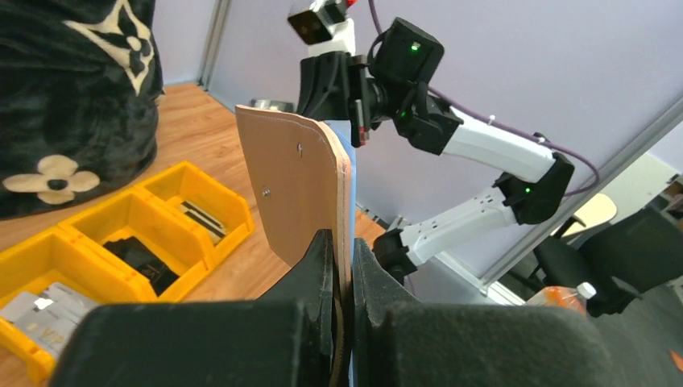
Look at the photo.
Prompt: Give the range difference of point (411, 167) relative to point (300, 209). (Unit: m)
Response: The extra depth of point (411, 167) over point (300, 209) is 0.753 metres.

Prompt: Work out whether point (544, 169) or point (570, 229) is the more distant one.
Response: For point (544, 169) versus point (570, 229), the deeper object is point (570, 229).

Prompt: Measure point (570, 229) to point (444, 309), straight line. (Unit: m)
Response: Point (570, 229) and point (444, 309) are 2.886 metres apart.

